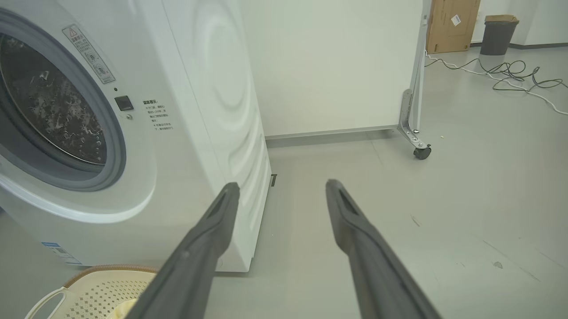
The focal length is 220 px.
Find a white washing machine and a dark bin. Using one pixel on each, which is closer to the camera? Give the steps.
White washing machine: pixel (131, 125), depth: about 34.3 cm
Dark bin: pixel (502, 23), depth: about 192.2 cm
Comparison: 34.3 < 192.2
Closer: white washing machine
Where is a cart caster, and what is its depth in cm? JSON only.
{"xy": [420, 152], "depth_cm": 84.3}
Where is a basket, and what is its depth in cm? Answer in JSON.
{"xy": [107, 285], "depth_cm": 48.4}
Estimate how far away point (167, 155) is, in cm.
34.8
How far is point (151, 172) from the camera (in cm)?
38.7
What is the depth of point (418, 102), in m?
0.939
